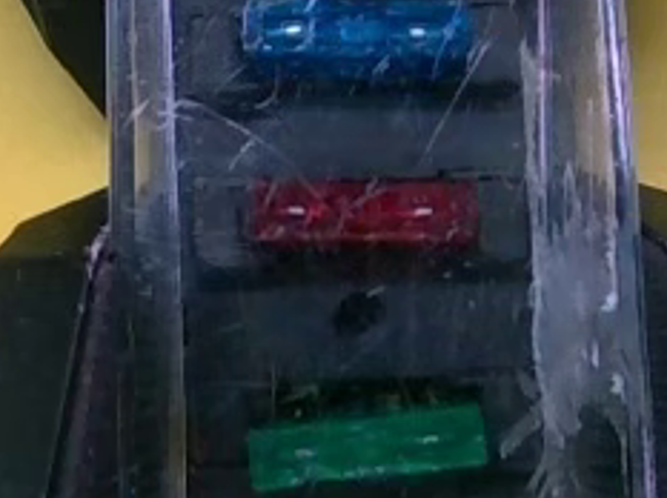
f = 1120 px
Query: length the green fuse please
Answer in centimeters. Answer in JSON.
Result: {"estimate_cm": 1.7}
